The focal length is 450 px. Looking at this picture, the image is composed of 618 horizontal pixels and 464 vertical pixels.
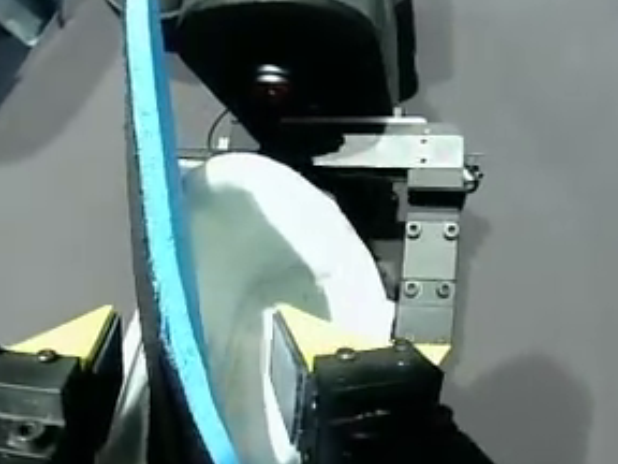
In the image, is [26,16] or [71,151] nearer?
[71,151]

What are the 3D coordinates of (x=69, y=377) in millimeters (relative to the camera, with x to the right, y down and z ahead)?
(-44, 30, 77)

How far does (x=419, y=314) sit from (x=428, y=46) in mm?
205

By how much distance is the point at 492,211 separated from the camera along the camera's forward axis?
22.0 cm

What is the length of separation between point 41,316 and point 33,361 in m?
0.20

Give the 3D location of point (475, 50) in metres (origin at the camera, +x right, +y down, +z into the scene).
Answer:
(0.117, -0.112, 0.273)

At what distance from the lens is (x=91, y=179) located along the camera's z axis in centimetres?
29.5

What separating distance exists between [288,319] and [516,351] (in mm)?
126

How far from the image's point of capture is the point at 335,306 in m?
0.14

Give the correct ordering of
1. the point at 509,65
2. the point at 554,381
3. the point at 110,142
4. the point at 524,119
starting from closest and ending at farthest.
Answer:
the point at 554,381 → the point at 524,119 → the point at 509,65 → the point at 110,142

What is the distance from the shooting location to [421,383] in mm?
87

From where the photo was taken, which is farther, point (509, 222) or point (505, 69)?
point (505, 69)

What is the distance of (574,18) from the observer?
26.6cm

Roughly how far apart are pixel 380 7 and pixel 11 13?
4.728 ft

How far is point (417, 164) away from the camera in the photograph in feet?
0.51

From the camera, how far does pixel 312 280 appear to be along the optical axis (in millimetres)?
144

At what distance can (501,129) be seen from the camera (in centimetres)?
24.1

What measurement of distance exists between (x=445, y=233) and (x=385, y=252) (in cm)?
6.7

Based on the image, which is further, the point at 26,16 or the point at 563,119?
the point at 26,16

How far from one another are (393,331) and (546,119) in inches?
6.58

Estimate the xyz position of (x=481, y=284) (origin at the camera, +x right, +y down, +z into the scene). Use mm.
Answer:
(82, 27, 205)

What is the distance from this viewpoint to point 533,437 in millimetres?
165

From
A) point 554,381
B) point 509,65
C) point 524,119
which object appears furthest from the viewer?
point 509,65
